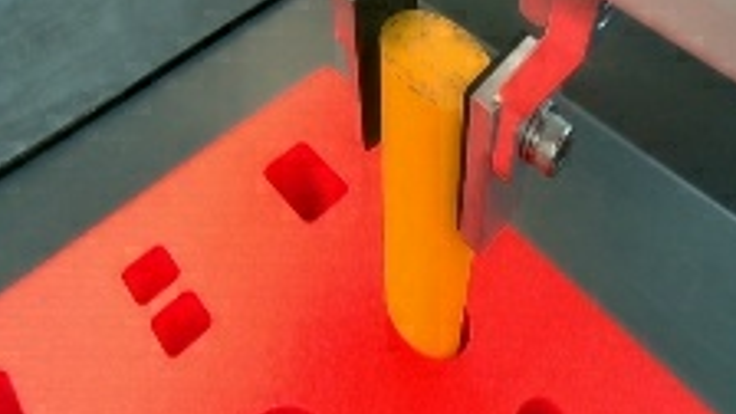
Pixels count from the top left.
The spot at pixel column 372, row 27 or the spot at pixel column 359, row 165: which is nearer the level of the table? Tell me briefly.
The spot at pixel column 359, row 165 is lower.
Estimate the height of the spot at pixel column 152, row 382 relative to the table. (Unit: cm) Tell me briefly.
It's 4.8 centimetres up.
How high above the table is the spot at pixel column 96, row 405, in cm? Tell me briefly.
It's 4.9 centimetres up.
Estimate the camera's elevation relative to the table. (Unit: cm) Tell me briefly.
It's 20.8 centimetres up.
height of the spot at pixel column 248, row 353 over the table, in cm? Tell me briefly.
Its height is 4.9 centimetres.
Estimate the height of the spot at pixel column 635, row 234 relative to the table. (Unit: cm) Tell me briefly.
It's 0.0 centimetres up.
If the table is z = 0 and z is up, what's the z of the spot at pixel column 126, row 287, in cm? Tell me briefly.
It's 4.9 centimetres up.
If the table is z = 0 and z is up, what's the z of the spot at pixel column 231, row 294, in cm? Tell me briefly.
It's 4.9 centimetres up.
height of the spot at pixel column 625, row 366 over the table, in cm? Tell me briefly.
It's 4.8 centimetres up.
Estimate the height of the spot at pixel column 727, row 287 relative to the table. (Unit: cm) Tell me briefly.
Its height is 0.0 centimetres.
